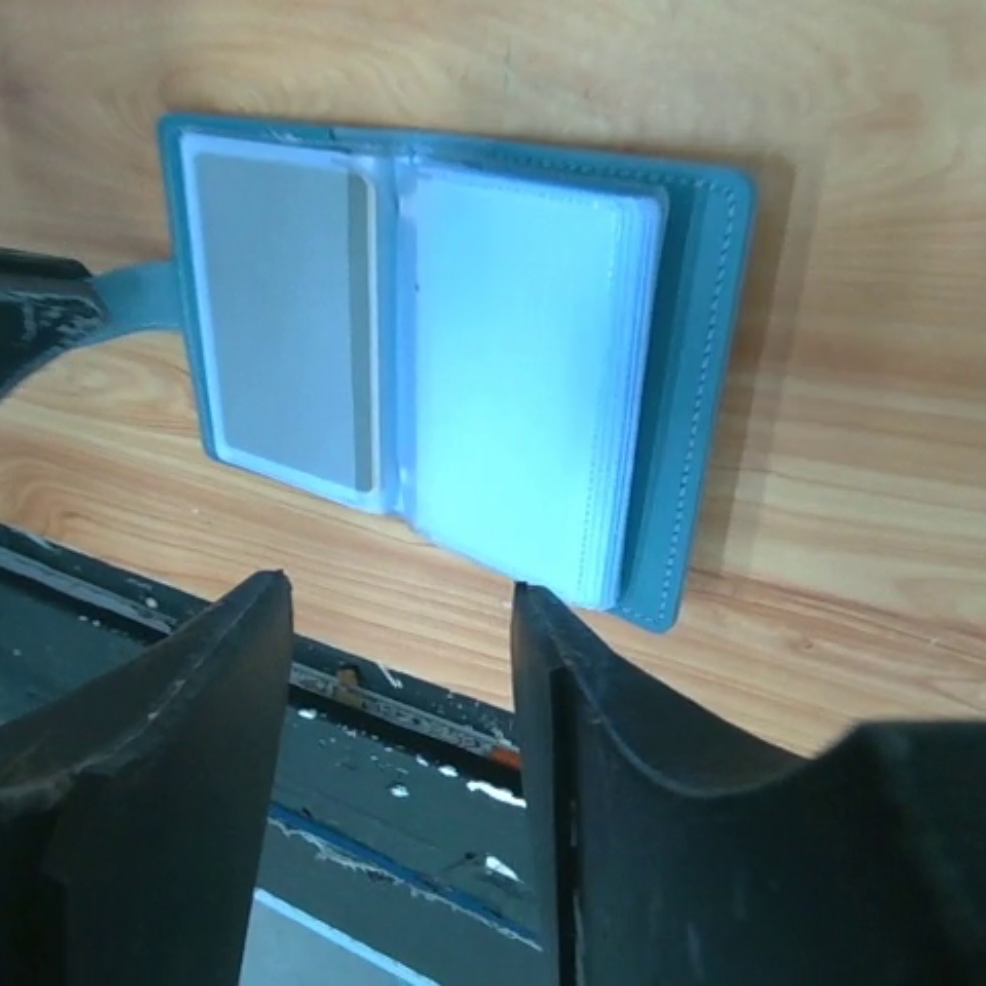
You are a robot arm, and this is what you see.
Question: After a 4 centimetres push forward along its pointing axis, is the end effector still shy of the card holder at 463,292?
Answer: Yes

